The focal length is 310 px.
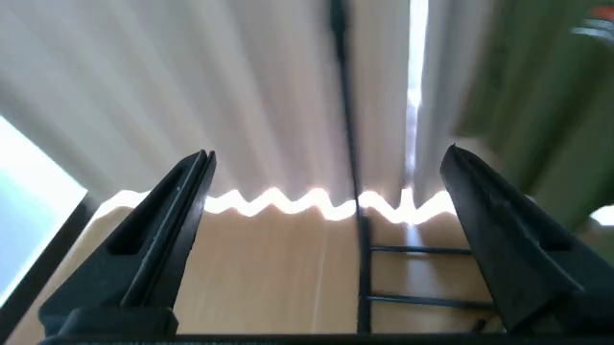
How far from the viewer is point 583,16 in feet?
1.233

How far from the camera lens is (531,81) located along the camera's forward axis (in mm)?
466

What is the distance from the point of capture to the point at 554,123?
47.7 centimetres

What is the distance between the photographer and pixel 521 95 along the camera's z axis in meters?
0.494

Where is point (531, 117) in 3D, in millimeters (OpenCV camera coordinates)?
(371, -91, 497)

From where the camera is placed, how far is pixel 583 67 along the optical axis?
405 millimetres

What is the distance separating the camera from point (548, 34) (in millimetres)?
418

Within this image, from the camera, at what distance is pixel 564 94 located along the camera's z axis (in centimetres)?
44.1

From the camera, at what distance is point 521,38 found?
0.454 metres

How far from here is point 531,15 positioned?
0.427 meters
